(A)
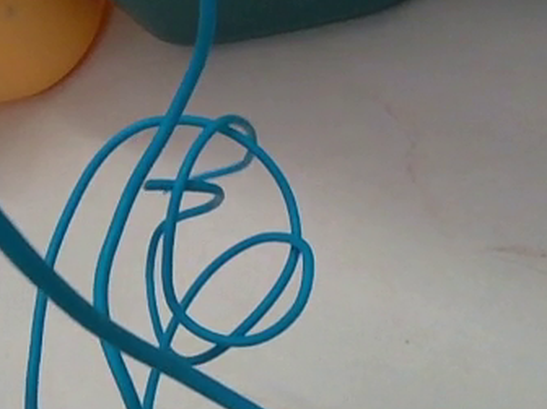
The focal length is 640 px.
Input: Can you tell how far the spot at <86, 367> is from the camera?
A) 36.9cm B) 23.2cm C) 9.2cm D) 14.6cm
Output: B
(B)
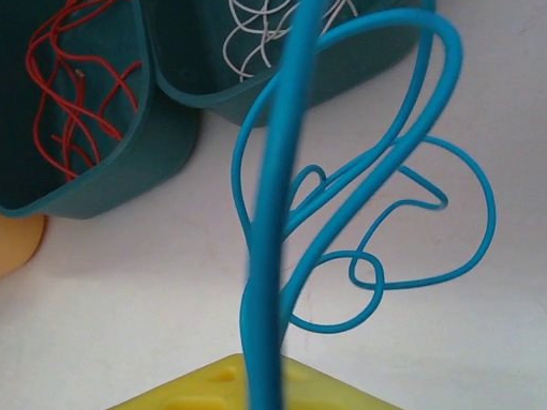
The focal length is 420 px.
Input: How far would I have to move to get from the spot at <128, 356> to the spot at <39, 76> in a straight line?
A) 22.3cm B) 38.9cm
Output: A
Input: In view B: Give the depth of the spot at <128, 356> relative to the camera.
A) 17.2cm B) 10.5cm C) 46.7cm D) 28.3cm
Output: D
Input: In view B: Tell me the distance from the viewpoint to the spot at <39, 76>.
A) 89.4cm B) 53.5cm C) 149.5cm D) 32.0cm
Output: D
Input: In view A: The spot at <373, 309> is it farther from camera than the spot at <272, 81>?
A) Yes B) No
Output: B
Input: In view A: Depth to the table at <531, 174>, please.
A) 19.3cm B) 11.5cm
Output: A
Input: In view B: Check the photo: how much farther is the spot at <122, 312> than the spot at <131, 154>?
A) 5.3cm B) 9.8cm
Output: A
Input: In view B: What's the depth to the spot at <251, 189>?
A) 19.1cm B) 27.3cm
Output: B
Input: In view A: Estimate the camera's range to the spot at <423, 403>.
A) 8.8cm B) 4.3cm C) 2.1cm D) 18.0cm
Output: D
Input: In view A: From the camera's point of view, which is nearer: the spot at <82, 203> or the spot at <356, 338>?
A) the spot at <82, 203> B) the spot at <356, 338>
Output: B
